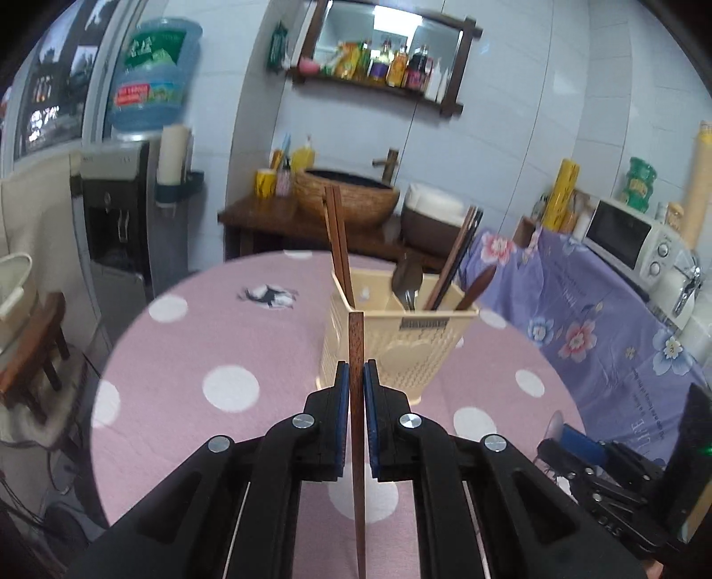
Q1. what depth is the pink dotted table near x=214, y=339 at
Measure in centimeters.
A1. 34.6 centimeters

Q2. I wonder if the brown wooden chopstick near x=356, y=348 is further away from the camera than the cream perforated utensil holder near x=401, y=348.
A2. No

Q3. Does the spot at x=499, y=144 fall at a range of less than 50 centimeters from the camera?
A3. No

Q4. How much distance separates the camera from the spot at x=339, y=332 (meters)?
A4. 0.242 meters

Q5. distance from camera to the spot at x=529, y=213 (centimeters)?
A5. 117.6 centimeters

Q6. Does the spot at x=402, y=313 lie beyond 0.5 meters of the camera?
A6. No

